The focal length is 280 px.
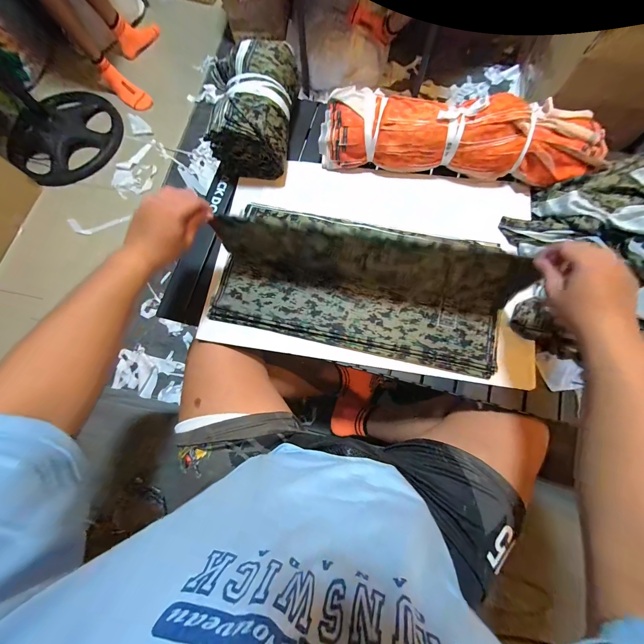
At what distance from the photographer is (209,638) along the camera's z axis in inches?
5.92

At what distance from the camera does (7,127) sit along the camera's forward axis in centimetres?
115.6

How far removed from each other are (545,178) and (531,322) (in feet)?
0.969

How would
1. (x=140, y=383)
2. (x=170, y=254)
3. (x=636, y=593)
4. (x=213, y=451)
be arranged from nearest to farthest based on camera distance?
(x=636, y=593)
(x=170, y=254)
(x=213, y=451)
(x=140, y=383)

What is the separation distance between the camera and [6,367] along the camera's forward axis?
0.273 meters

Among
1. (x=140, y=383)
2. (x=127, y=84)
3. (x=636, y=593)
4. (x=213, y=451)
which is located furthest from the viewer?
(x=127, y=84)

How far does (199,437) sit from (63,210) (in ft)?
4.494

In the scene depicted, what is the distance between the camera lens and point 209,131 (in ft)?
1.762

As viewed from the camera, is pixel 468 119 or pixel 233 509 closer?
pixel 233 509

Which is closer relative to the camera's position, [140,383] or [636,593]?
[636,593]

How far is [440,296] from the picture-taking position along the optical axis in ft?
1.702

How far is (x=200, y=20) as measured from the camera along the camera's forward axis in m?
1.400

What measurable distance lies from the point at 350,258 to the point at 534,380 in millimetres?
391

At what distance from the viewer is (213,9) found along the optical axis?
1.401 meters

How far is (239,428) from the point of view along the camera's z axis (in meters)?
0.470

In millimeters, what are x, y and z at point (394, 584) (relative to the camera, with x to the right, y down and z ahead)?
(49, 180, 193)

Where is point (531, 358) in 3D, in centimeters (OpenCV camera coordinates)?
(37.5, 6.6, 50.5)

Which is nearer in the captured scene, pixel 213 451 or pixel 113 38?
pixel 213 451

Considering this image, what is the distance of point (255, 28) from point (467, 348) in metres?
1.664

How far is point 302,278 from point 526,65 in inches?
59.30

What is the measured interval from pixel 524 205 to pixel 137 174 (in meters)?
1.401

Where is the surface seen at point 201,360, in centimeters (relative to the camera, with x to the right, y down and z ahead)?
(-22.6, 7.2, 52.8)

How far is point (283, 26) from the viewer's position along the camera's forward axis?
1.249 meters
